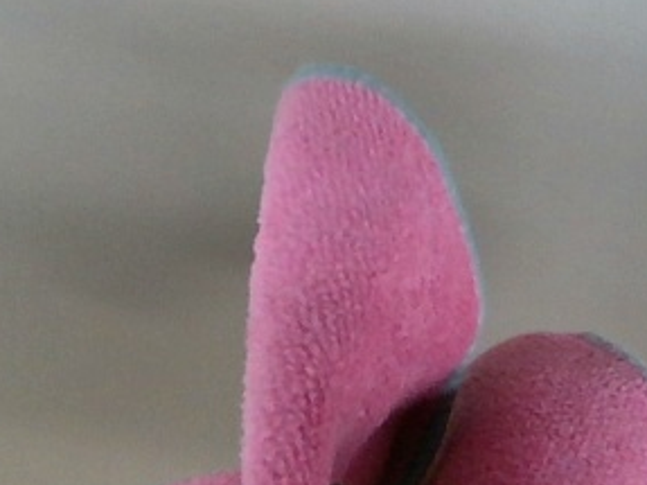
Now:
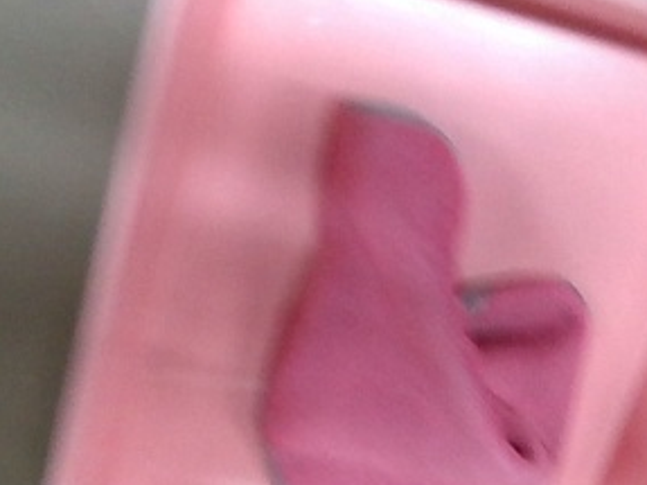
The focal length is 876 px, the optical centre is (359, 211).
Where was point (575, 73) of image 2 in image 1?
out of view
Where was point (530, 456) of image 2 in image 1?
out of view
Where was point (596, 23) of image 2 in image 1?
out of view
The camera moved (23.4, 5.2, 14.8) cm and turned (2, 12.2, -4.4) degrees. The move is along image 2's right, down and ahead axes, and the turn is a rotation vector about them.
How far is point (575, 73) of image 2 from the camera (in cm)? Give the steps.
In image 1: out of view, so can't triangulate
Estimated depth ≈ 36.5 cm
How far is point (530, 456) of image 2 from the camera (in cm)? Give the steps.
In image 1: out of view, so can't triangulate
Estimated depth ≈ 39.1 cm
